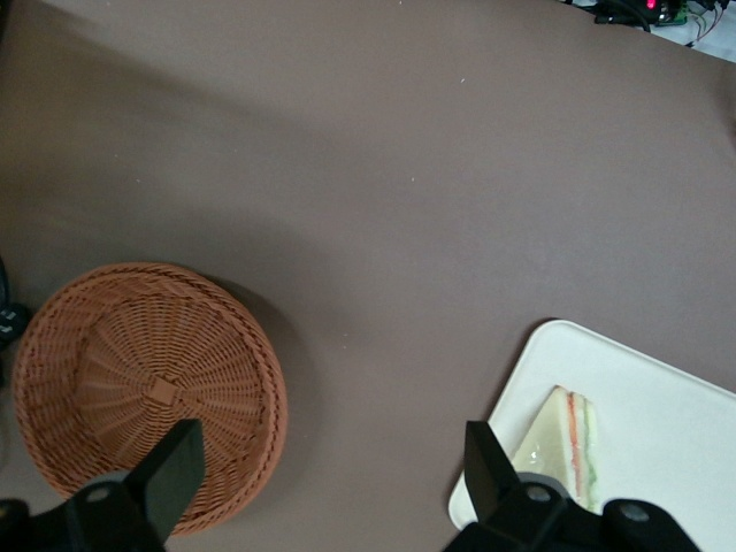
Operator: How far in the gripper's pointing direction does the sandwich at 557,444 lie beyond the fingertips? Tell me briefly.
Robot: The along-axis distance from the fingertips to the sandwich at 557,444 works out to 26.4 cm.
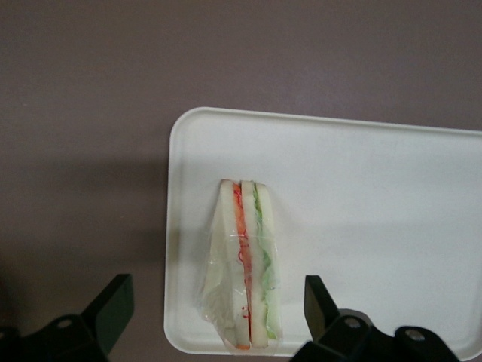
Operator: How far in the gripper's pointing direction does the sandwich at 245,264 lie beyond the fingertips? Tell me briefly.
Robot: The along-axis distance from the fingertips to the sandwich at 245,264 works out to 8.0 cm.
